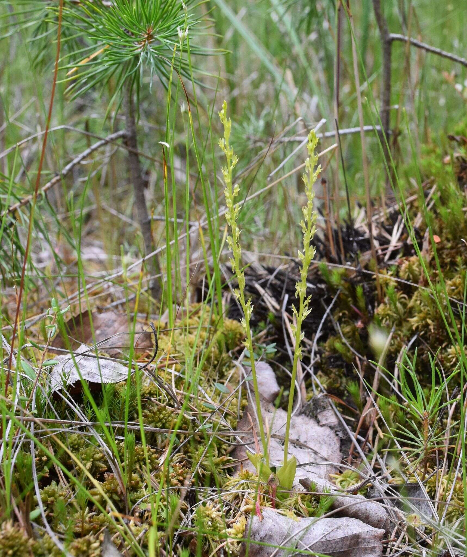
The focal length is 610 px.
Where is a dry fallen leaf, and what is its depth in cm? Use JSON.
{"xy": [301, 432], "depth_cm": 24.7}
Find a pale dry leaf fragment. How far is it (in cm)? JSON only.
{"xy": [350, 503], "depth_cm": 20.9}
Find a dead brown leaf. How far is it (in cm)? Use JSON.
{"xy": [104, 333], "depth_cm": 28.0}
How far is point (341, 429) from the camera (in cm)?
24.8
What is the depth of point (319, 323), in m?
0.283
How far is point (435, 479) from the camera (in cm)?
22.0
